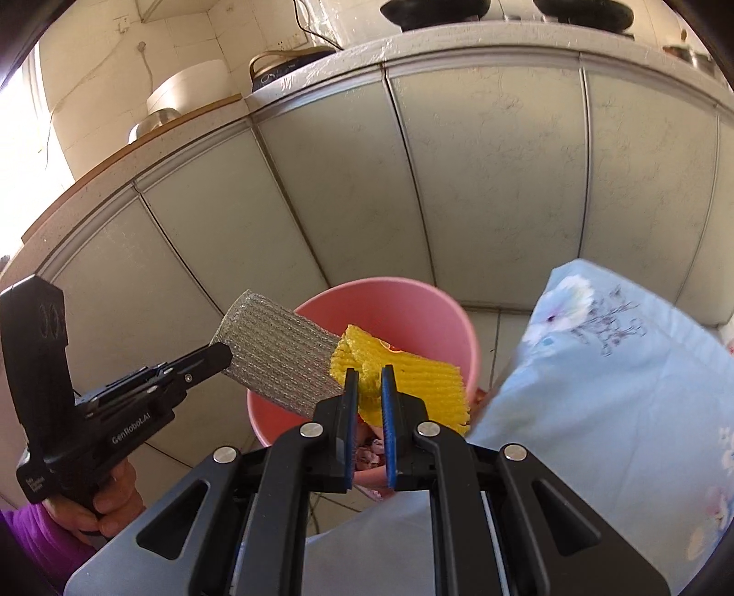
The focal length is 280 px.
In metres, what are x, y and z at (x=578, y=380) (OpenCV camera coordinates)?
(0.165, 0.061, 0.170)

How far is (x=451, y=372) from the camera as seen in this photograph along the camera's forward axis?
0.157 meters

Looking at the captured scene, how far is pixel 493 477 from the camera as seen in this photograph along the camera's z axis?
63 millimetres

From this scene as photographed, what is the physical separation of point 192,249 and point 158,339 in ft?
0.674

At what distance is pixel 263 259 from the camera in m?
0.707

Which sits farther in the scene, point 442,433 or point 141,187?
point 141,187

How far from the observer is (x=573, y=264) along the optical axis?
0.246 meters

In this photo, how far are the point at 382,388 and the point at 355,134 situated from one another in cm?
60.7

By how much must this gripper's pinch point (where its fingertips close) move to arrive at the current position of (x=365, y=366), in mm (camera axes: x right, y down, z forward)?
(-2, -5, 6)

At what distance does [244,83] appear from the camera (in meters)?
0.675

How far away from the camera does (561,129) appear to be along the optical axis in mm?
368

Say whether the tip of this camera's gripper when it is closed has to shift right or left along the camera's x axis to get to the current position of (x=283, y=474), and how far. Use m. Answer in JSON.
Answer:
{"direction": "left", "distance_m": 0.022}

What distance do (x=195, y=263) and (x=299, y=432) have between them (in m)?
0.585

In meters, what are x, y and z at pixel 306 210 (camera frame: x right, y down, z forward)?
(-0.177, -0.268, 0.772)

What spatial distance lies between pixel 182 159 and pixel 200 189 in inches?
3.37

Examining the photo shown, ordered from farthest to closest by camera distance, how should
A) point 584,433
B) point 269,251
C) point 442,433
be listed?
point 269,251
point 584,433
point 442,433

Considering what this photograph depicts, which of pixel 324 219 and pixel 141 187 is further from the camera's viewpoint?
pixel 324 219

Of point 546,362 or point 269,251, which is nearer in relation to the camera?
point 546,362

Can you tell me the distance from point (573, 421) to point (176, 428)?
2.276 feet

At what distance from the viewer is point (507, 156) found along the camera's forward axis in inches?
18.22

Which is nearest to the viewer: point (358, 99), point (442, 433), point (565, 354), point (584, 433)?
point (442, 433)

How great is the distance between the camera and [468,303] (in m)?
0.807

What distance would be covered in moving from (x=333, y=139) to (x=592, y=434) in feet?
2.277

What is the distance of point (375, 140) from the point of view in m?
0.550

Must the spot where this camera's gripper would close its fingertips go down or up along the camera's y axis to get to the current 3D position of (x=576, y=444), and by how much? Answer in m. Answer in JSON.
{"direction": "down", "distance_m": 0.065}

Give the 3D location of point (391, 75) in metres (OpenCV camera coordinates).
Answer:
(0.047, -0.451, 0.424)

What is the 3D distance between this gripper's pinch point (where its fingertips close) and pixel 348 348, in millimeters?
28
